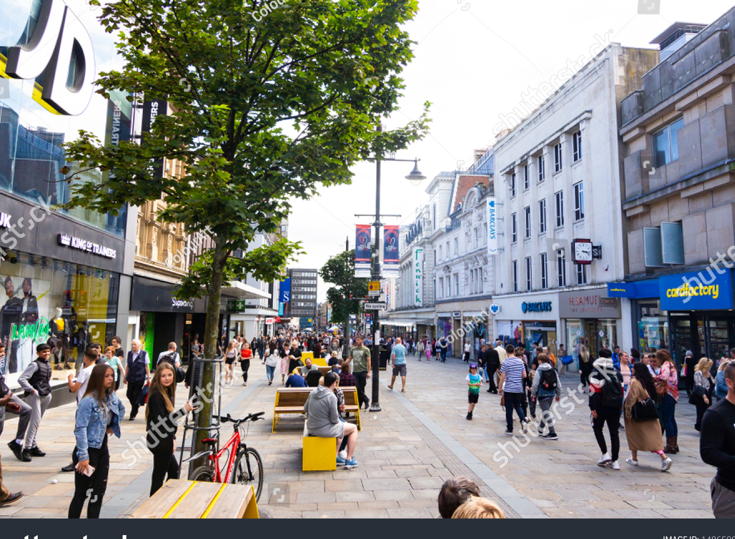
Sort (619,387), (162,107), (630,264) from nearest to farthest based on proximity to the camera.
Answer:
(619,387) → (162,107) → (630,264)

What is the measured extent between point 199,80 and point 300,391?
6864mm

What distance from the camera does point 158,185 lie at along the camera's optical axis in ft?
20.0

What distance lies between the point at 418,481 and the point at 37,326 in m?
10.3

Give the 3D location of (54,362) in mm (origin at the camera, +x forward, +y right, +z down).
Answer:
(12874, -8354, 2492)

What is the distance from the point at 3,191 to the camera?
9911 millimetres

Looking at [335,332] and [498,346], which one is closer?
[498,346]

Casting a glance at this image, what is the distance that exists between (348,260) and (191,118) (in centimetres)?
3925

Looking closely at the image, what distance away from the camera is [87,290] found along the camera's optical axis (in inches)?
571

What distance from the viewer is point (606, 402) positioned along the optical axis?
788cm

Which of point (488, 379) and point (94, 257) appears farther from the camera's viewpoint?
point (488, 379)

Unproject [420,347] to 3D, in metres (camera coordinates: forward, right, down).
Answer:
(44.14, 4.84, 7.14)

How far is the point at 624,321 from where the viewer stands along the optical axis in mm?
21686

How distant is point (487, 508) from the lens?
7.97 feet

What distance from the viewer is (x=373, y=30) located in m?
6.55

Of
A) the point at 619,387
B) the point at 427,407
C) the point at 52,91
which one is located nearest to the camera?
the point at 619,387

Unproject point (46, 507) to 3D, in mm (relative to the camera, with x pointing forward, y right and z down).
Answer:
(5692, -3777, 2800)

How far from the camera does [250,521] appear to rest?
108 inches

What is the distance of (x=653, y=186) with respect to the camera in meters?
20.4

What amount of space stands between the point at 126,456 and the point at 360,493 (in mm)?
4300

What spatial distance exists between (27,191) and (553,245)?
25224mm

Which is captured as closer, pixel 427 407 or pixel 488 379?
pixel 427 407

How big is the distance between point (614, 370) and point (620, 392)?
0.37 metres
